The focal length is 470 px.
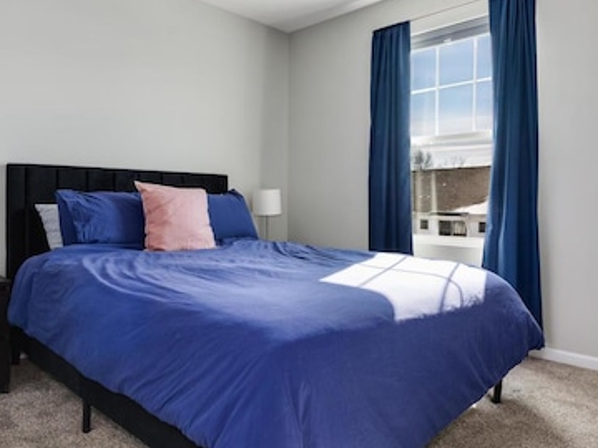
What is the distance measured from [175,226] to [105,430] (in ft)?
3.99

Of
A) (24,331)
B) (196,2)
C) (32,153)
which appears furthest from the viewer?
(196,2)

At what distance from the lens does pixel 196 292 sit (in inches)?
67.5

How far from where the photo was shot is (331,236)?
4456mm

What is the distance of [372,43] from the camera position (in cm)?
404

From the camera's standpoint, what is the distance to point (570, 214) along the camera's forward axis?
3.12 m

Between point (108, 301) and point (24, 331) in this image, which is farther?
point (24, 331)

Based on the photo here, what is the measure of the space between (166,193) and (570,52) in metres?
2.76

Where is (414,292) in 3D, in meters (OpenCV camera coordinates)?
(0.43, 0.26, 1.81)

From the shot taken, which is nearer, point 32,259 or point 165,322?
point 165,322

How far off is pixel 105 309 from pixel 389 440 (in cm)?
113

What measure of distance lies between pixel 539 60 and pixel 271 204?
2.33 meters

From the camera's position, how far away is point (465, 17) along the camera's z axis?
3.58 m

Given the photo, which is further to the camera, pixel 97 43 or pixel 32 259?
pixel 97 43

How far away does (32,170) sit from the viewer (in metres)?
2.90

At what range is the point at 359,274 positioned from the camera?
6.93 feet

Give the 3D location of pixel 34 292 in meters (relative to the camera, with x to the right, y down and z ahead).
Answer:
(-1.39, 0.36, 2.37)

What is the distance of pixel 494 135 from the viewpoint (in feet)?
11.0

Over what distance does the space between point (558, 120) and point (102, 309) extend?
2.99 m

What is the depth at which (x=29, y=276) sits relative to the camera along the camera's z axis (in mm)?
2456

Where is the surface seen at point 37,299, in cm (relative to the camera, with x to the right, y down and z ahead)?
(-134, 38, 231)

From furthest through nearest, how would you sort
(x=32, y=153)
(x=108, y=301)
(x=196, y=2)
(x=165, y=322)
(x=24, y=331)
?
(x=196, y=2) → (x=32, y=153) → (x=24, y=331) → (x=108, y=301) → (x=165, y=322)

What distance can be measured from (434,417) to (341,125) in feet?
10.3
